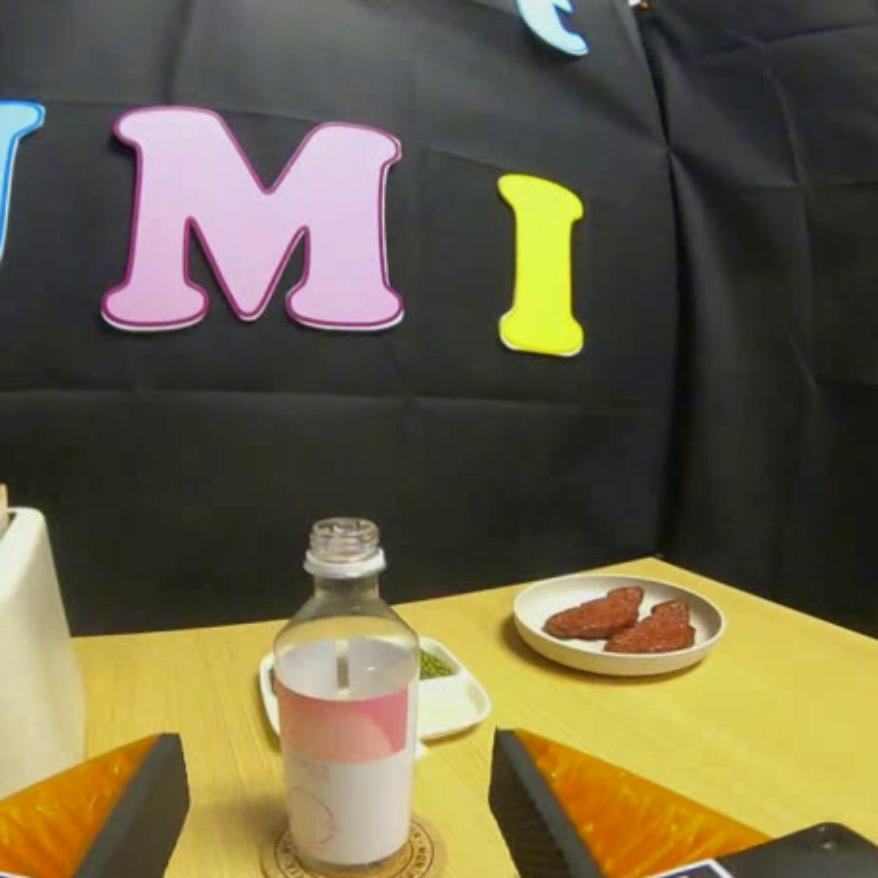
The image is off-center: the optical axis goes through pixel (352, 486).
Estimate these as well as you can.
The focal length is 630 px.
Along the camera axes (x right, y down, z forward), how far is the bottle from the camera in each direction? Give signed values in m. (-0.002, 0.087, 0.208)
